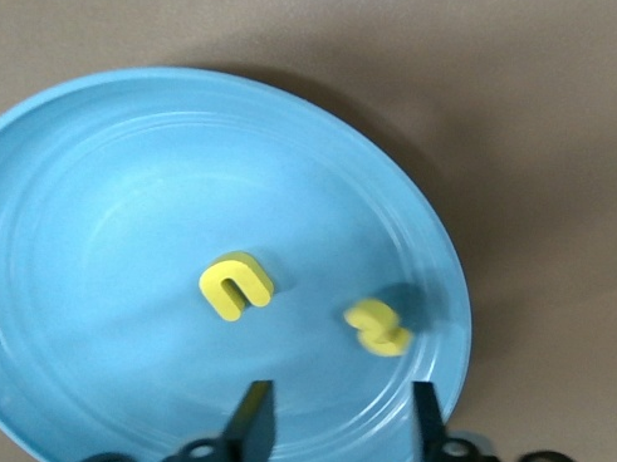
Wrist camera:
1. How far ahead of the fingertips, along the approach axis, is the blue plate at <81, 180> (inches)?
0.6in
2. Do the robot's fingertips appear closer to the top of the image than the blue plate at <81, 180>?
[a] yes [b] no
[b] no
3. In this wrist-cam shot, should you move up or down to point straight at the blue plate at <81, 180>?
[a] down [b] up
[b] up
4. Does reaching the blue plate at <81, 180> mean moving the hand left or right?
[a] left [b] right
[a] left
